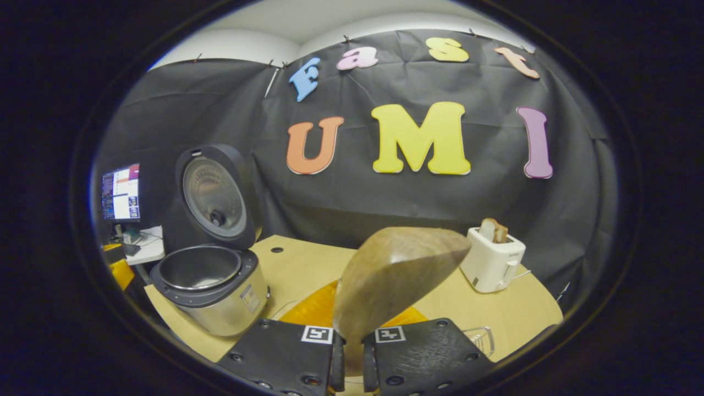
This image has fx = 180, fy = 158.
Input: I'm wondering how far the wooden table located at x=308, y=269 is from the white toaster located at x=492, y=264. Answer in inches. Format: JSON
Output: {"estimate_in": 21.4}
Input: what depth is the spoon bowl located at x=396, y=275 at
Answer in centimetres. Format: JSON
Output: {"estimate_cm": 5.6}
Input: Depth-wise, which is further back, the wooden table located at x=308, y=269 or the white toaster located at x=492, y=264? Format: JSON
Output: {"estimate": "wooden table"}
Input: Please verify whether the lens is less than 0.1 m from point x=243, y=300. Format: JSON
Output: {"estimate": false}
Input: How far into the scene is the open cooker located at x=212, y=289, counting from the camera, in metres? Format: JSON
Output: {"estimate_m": 0.199}
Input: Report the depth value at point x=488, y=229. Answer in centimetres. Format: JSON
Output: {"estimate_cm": 41.5}
